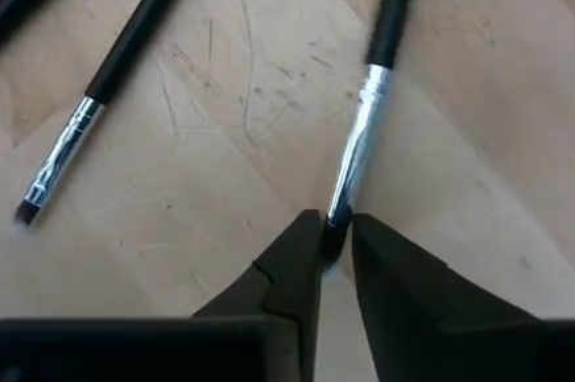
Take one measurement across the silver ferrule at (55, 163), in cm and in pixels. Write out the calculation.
Actual size: about 3.1 cm
Edges: (32, 203), (94, 100)
Size in pixels = sqrt((94 - 32)^2 + (203 - 100)^2) = 120 px
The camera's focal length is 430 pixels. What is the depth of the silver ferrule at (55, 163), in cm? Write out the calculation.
Depth = focal length * actual size / size in pixels = 430 * 3.1 / 120 = 11.1 cm
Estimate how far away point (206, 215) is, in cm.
11.1
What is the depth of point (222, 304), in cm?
6.2
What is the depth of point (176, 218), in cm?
11.1
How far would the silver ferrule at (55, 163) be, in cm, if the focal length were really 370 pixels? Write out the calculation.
Depth = focal length * actual size / size in pixels = 370 * 3.1 / 120 = 9.6 cm
